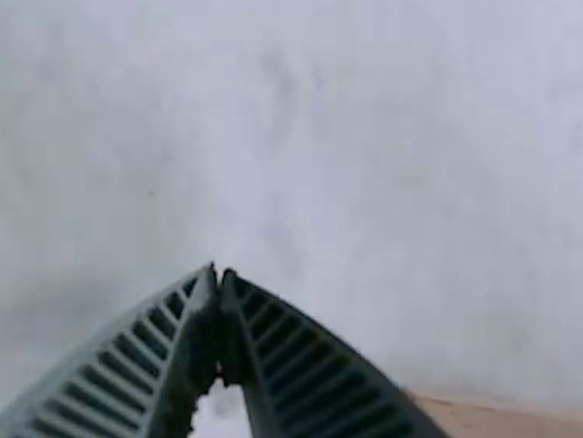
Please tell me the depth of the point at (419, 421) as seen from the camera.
9.2 cm
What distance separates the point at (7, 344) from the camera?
12.9 cm
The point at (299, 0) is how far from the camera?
13.4 cm
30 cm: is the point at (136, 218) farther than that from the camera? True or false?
false
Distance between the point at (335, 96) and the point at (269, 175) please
2.0 cm
